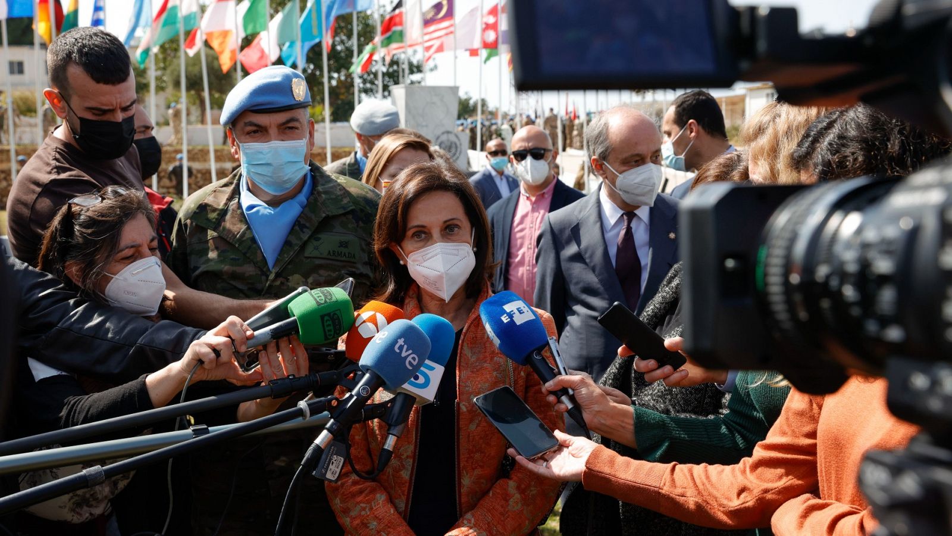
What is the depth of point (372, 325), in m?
2.600
